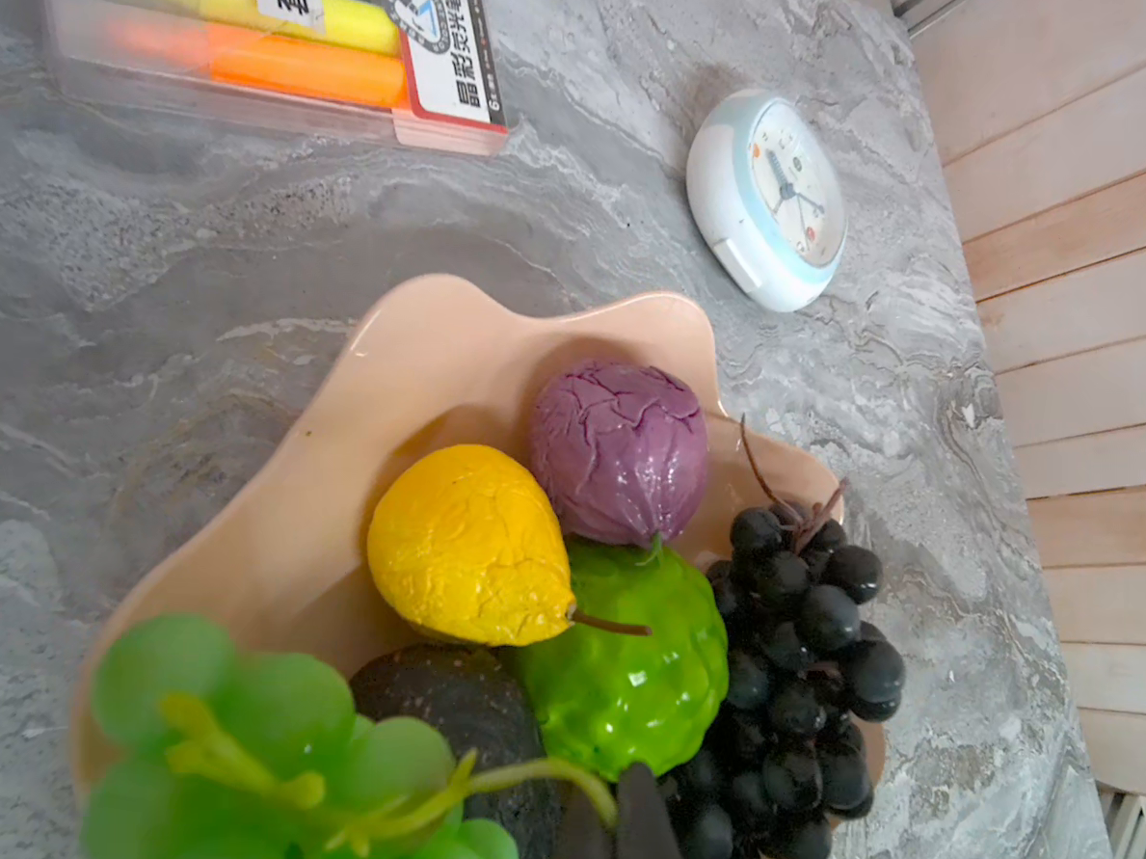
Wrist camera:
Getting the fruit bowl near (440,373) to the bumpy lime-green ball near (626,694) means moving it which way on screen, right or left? right
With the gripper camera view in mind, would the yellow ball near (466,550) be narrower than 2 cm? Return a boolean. false
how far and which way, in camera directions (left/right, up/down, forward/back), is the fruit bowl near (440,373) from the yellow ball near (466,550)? 1.1 cm to the left, 4.4 cm up and 1.6 cm forward
